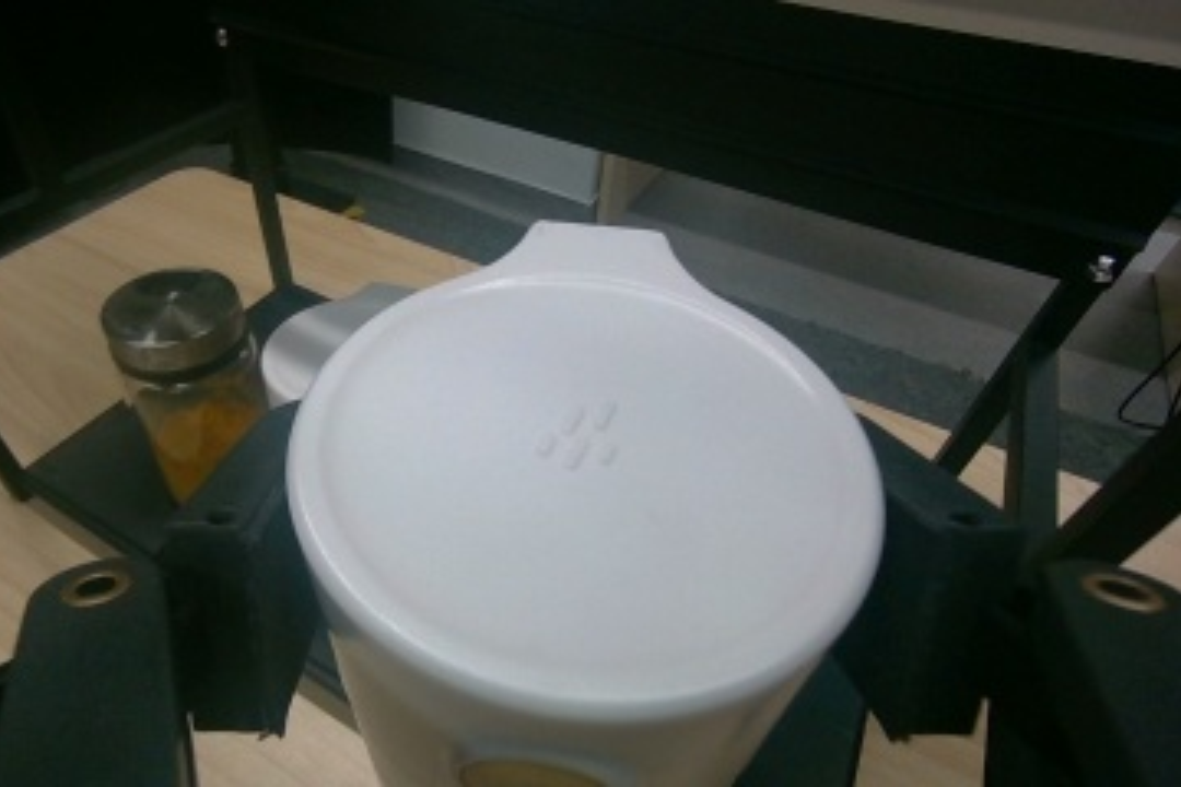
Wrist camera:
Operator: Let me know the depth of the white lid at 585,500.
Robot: 2.7 in
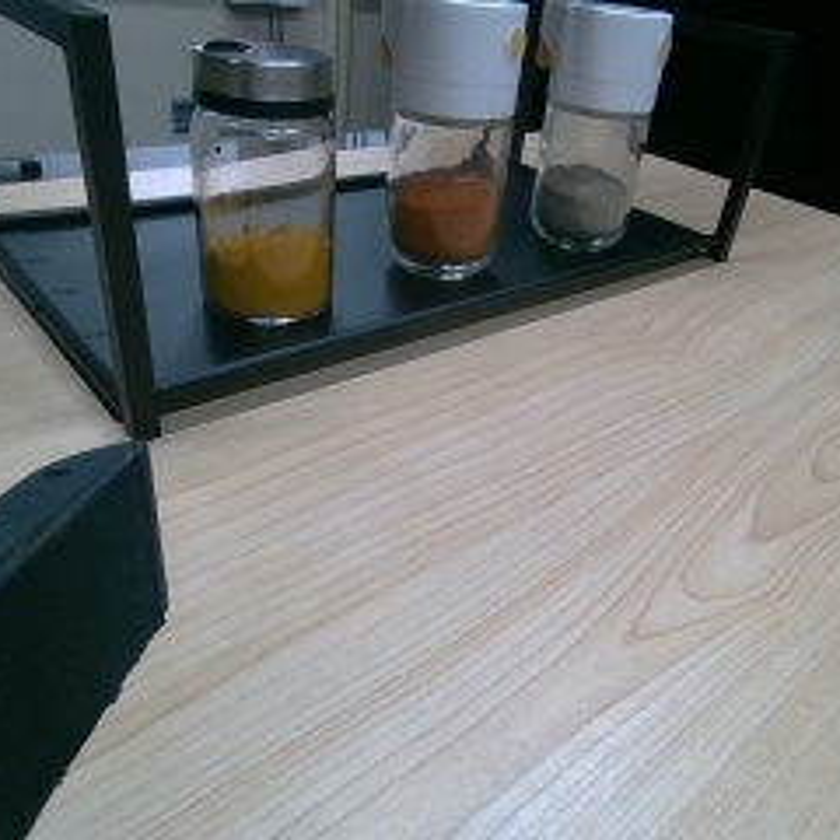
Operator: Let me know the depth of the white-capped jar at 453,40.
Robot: 15.1 in
